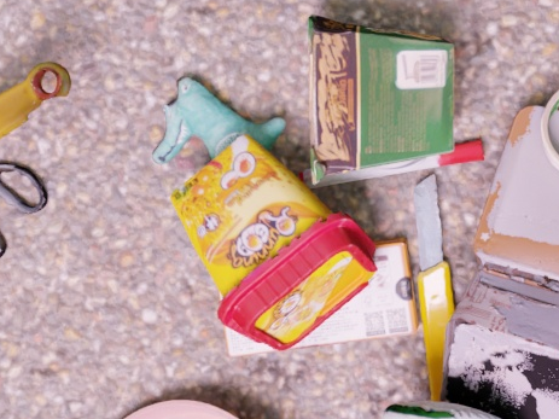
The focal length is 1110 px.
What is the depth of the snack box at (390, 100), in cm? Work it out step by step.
Opposite edges: (316, 16), (316, 184)
Actual size ≈ 12.3 cm
Apparent size = 184 − 16 = 168 px
Distance = focal length × actual size / apparent size = 1110 × 12.3 / 168 = 81.3 cm
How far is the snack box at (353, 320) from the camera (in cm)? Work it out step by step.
Opposite edges: (224, 327), (416, 302)
Actual size ≈ 15.3 cm
Apparent size = √((416 − 224)² + (327 − 302)²) = 194 px
Distance = focal length × actual size / apparent size = 1110 × 15.3 / 194 = 87.5 cm
